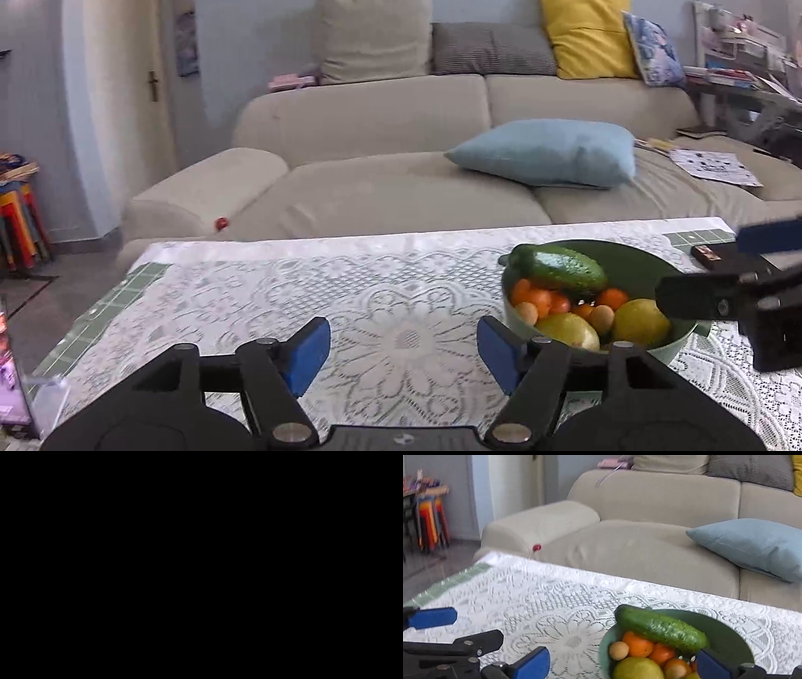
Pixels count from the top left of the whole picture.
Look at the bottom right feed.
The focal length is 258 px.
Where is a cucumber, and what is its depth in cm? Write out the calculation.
Position in the image: (660, 628)
Endpoints: (656, 642), (665, 615)
Apparent size = sqrt((665 - 656)**2 + (642 - 615)**2) = 28 px
True size ~ 3.7 cm
Depth = focal length * true size / apparent size = 258 * 3.7 / 28 = 34.1 cm
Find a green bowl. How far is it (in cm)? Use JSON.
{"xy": [731, 638], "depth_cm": 34.1}
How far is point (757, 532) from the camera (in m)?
0.729
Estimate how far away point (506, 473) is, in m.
2.415
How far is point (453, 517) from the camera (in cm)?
229.2
